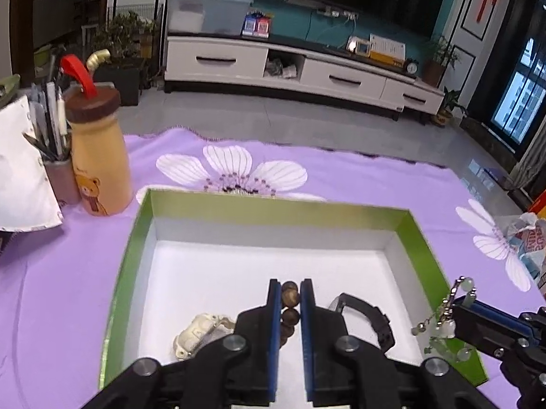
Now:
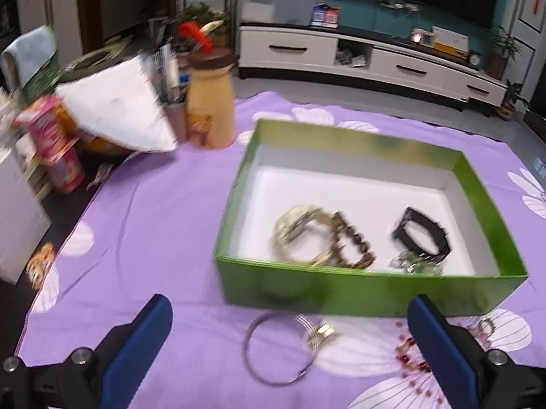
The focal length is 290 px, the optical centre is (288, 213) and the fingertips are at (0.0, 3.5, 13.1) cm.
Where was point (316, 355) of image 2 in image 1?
out of view
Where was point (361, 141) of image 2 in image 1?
[281, 208]
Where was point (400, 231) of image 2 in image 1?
[331, 329]
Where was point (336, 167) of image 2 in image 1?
[251, 238]
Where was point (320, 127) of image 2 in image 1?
[228, 191]
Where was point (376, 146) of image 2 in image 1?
[301, 212]
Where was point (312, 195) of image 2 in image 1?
[222, 280]
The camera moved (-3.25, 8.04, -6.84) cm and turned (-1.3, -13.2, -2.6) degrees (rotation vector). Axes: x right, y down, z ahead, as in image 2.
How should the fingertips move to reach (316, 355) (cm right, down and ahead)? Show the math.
In image 1: out of view, so can't triangulate
Depth ≈ 21.7 cm
Right of the camera ≈ 2.3 cm
Down from the camera ≈ 11.7 cm
Offset = (right, down, depth) − fingertips = (2.3, 11.7, 21.7) − (0.0, 3.5, 13.1) = (2.3, 8.2, 8.6) cm
Between the fingers? no
